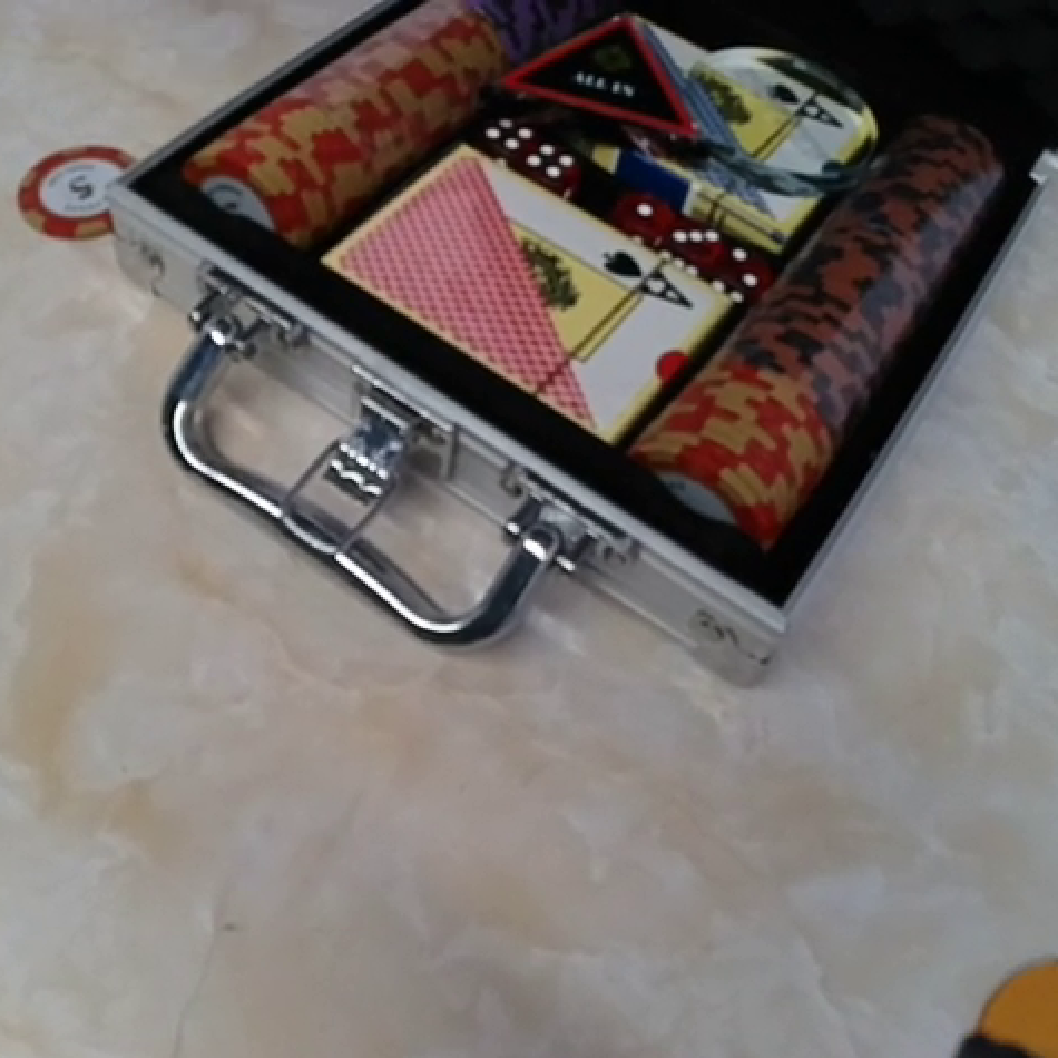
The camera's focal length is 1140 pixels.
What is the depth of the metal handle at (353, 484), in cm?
25.9
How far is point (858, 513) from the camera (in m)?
0.251
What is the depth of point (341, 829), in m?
0.238
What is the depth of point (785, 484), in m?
0.246
